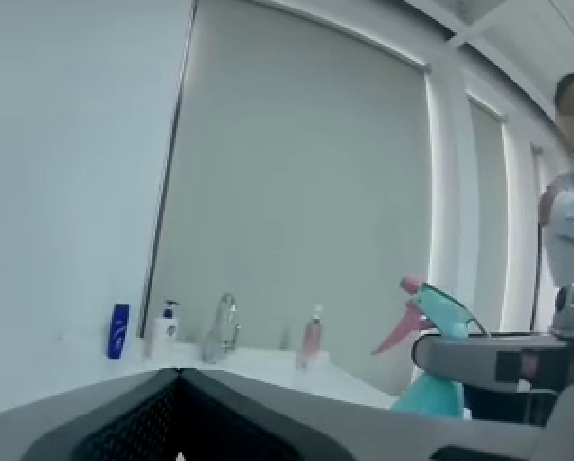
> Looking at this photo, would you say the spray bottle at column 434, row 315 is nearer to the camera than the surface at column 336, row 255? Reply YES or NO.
YES
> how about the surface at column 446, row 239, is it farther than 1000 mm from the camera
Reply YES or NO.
YES
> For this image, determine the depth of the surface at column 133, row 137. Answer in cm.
around 87.6 cm
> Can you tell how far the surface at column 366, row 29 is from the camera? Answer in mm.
around 1605 mm
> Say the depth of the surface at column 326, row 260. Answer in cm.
around 138.5 cm
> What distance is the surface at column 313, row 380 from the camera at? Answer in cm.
around 97.6 cm
